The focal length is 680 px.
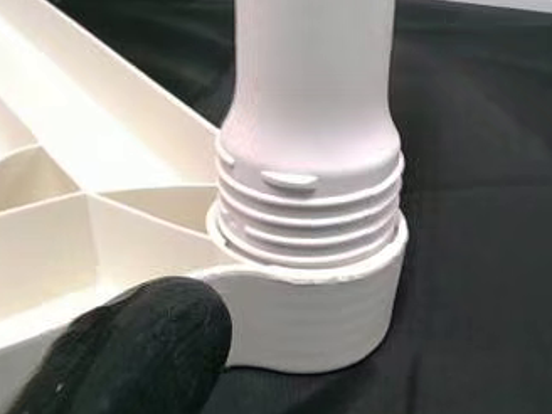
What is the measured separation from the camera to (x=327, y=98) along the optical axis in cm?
14.4

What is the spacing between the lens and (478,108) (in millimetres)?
318

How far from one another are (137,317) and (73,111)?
230mm

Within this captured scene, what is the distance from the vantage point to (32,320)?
17.6 centimetres

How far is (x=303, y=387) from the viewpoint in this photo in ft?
0.519

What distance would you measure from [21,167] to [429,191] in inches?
5.24

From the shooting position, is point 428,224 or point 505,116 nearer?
point 428,224

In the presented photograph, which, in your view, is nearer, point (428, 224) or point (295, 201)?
point (295, 201)

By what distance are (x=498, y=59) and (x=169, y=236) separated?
0.289 m

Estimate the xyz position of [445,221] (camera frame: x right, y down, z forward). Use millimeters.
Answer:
(57, 5, 224)

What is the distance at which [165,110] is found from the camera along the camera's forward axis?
0.805ft

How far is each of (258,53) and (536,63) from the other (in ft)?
0.981

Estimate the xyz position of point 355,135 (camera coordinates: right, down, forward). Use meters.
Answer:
(0.018, -0.016, 0.149)

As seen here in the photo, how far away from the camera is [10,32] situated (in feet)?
1.264

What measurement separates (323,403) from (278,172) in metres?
0.053

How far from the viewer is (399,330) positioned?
17.4 centimetres

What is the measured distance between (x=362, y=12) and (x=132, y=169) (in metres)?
0.136

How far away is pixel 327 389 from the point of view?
0.516 ft

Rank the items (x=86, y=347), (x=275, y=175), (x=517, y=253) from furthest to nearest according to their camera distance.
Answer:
(x=517, y=253) → (x=275, y=175) → (x=86, y=347)

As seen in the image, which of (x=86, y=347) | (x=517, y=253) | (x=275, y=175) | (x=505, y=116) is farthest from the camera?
(x=505, y=116)

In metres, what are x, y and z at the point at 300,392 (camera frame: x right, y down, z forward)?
(0.006, 0.043, 0.157)

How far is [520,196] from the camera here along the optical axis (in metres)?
0.241

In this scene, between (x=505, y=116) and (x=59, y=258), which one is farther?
(x=505, y=116)
